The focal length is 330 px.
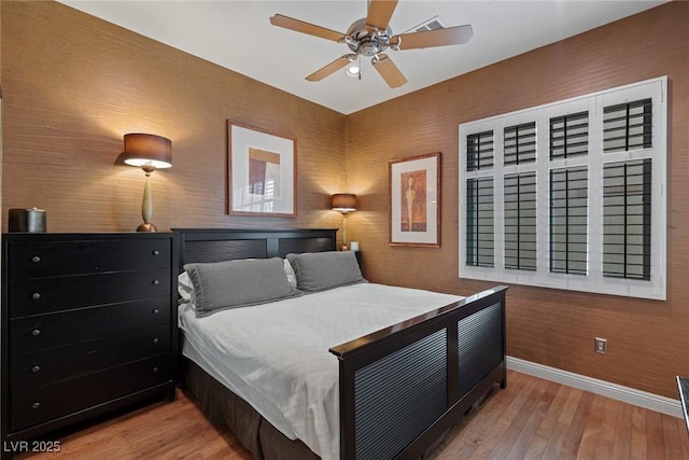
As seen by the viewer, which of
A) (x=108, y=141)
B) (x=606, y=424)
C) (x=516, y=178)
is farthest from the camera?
(x=516, y=178)

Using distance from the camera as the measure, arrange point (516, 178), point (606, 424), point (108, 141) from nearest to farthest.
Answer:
point (606, 424)
point (108, 141)
point (516, 178)

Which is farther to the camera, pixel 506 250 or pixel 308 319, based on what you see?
pixel 506 250

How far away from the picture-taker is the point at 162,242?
2.40 m

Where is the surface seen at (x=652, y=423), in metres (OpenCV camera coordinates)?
(2.08, 1.31, 2.20)

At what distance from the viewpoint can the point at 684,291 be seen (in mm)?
2273

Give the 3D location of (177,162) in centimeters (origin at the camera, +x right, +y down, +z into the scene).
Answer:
(-152, -61, 295)

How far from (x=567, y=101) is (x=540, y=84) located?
305 millimetres

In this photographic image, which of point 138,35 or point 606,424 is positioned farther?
point 138,35

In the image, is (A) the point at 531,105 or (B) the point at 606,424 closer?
(B) the point at 606,424

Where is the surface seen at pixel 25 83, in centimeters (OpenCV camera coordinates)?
(-220, -101, 224)

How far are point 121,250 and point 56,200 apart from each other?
69 centimetres

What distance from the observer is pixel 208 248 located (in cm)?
304

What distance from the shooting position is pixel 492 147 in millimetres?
3207

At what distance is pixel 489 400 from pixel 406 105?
313 cm

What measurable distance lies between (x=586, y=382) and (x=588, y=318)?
0.52m

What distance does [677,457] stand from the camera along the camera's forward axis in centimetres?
187

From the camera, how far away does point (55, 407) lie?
1970 millimetres

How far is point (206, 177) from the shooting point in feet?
10.3

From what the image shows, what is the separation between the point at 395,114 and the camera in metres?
3.98

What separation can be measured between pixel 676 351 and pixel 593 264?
745 mm

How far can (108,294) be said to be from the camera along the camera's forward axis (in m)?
2.15

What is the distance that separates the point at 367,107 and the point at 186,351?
11.3 feet
